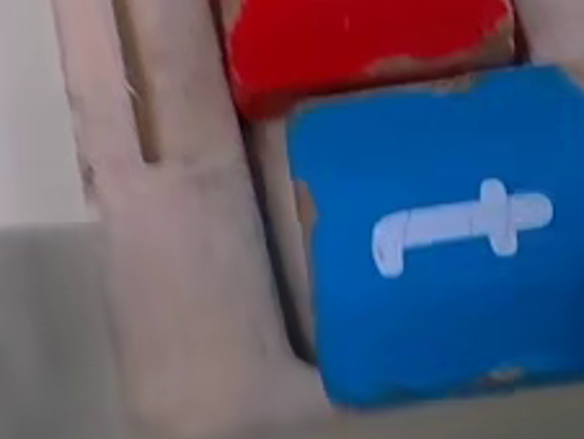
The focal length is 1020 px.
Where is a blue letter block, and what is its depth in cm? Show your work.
Position in the image: (474, 251)
Edges: (449, 85), (494, 392)
Apparent size = √((494 − 449)² + (392 − 85)²) = 310 px
Physical size ≈ 2.9 cm
Distance from the camera = focal length × physical size ÷ apparent size = 1020 × 2.9 ÷ 310 = 9.5 cm
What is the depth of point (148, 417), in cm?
9.7
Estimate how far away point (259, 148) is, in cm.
10.6
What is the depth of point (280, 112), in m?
0.105
